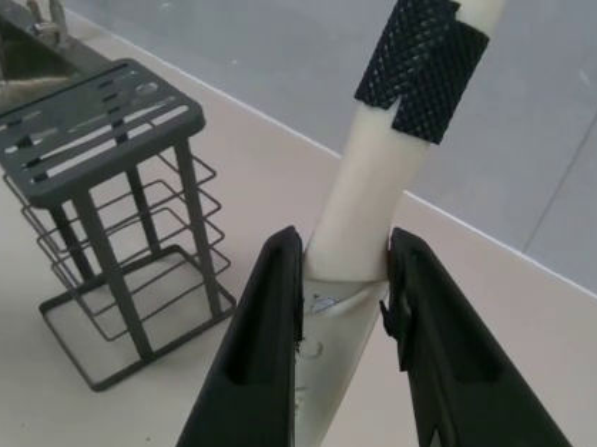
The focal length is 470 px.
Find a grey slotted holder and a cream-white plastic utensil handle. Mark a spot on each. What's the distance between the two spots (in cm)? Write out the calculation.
Grey slotted holder: pixel (77, 137), depth ≈ 27.9 cm
Cream-white plastic utensil handle: pixel (352, 242), depth ≈ 11.2 cm
Gap across the image ≈ 16.5 cm
Depth gap = 27.9 − 11.2 = 16.7 cm
Total distance = √(gap across the image² + depth gap²) = √(16.5² + 16.7²) = 23.5 cm
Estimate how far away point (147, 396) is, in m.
0.374
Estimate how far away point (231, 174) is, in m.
0.612
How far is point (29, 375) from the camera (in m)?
0.380
